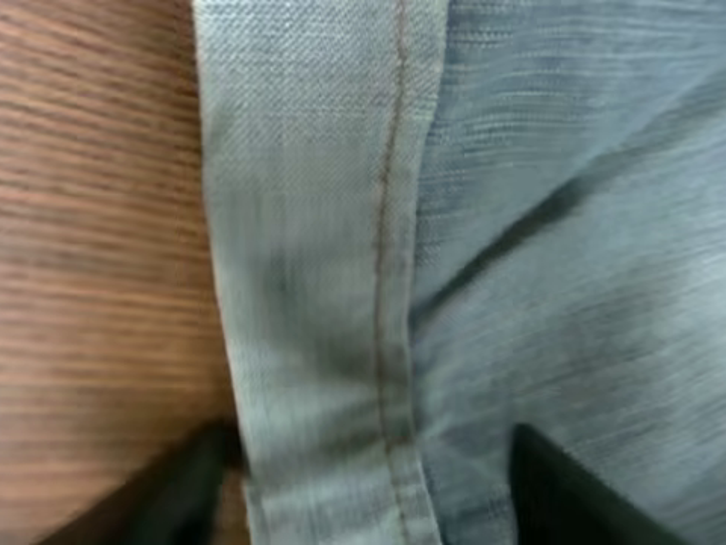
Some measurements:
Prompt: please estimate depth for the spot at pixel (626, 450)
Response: ~13.4 centimetres

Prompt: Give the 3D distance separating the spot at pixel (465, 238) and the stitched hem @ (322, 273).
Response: ~2.8 centimetres

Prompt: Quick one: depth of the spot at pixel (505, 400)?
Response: ~11.2 centimetres

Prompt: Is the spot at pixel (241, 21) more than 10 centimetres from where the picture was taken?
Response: No

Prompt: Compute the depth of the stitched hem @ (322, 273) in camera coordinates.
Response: ~8.5 centimetres

